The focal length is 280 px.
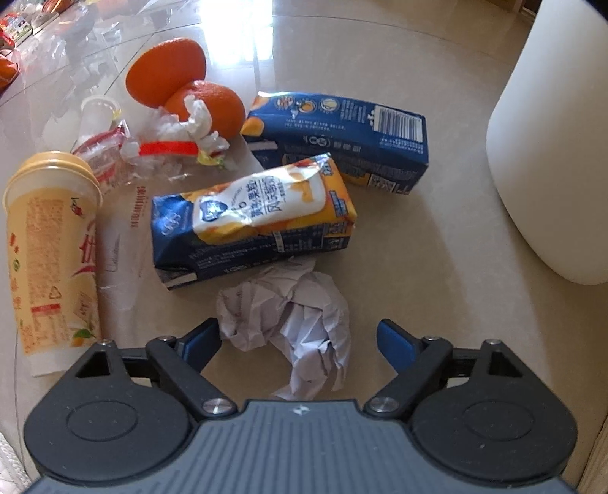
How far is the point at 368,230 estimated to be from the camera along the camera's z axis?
0.604 feet

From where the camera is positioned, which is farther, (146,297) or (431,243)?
(431,243)

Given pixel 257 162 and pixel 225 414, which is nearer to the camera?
pixel 225 414

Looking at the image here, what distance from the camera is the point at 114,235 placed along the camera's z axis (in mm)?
174

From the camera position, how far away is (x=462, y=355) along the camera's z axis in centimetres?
8.4

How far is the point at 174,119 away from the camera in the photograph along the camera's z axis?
0.539 feet

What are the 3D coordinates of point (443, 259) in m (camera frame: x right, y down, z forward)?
(0.098, 0.003, 0.179)

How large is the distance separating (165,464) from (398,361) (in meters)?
0.10

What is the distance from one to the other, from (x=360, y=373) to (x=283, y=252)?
83 mm

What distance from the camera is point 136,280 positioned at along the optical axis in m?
0.16

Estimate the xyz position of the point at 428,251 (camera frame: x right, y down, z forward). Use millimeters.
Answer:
(87, -3, 181)

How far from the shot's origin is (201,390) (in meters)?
0.07

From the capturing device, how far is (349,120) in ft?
0.51

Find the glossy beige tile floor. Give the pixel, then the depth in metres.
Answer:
(437, 235), 0.186 metres

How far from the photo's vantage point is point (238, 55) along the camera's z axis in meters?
0.26

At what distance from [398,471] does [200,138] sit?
7.05 inches

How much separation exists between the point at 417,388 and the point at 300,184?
10.4 cm

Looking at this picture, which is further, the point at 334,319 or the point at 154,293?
the point at 154,293
